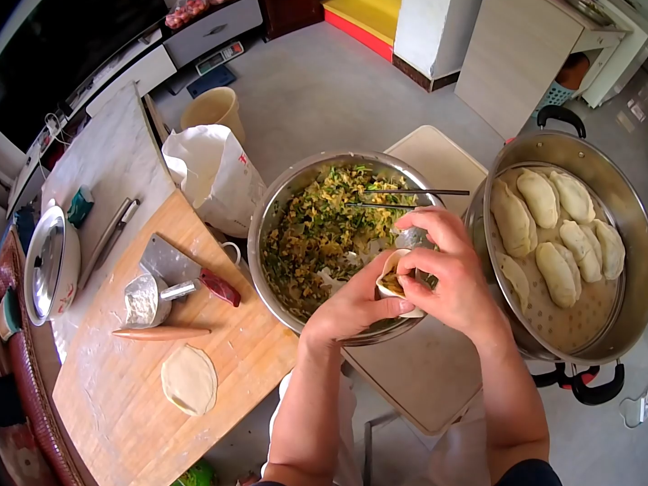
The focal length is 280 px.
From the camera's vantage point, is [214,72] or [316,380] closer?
[316,380]

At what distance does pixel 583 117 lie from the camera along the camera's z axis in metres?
1.105

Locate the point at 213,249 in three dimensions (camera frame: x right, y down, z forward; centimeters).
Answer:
(-23.0, 1.2, 54.9)

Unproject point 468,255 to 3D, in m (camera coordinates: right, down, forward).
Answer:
(0.142, 0.012, 0.249)

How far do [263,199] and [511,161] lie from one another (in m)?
0.422

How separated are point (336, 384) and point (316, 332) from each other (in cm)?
8.2

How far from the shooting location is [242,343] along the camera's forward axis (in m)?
0.478

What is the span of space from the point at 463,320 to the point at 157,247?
24.43 inches

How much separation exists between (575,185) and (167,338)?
782 millimetres

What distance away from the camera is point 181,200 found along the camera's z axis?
0.602m

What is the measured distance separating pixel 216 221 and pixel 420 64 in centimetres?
114.9

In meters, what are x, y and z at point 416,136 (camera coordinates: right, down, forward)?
(0.212, -0.255, 0.604)

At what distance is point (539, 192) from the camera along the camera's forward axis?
0.319m

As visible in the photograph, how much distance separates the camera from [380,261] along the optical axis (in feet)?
1.031

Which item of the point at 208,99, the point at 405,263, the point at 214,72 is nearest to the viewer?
the point at 405,263

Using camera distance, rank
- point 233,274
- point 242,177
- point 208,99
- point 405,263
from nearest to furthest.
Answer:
point 405,263
point 233,274
point 242,177
point 208,99

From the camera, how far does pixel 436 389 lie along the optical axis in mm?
435

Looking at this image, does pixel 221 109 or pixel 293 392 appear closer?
pixel 293 392

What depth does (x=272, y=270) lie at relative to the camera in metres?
0.472

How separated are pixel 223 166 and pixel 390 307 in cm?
53.2

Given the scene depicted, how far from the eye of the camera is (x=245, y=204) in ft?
2.534

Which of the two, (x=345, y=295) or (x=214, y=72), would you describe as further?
(x=214, y=72)

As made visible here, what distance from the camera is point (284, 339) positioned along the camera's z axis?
1.533 feet
